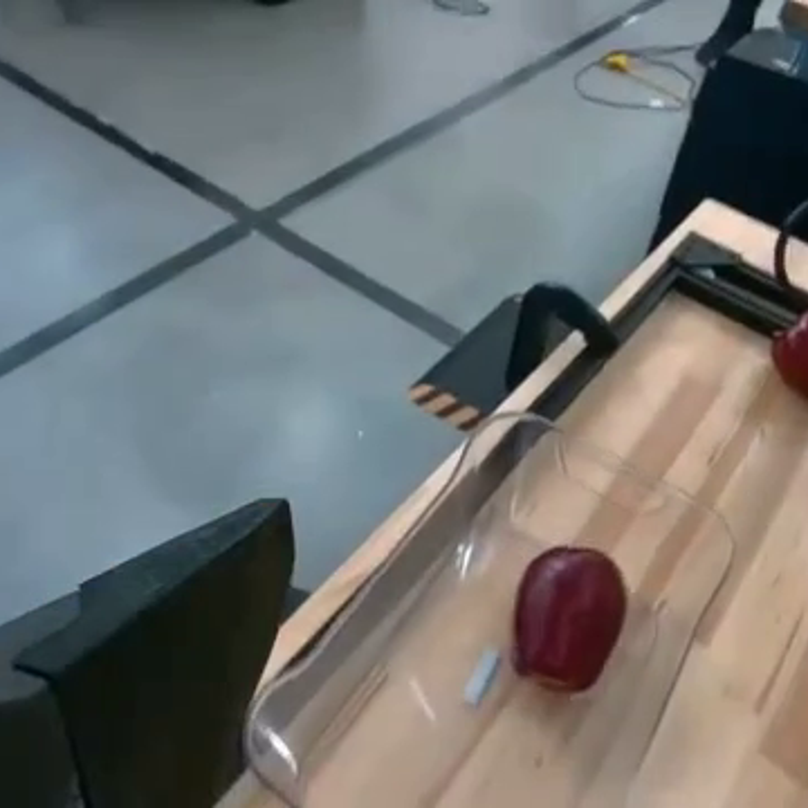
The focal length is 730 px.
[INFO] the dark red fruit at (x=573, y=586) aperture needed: 63 mm
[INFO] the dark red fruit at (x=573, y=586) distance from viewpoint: 427 mm
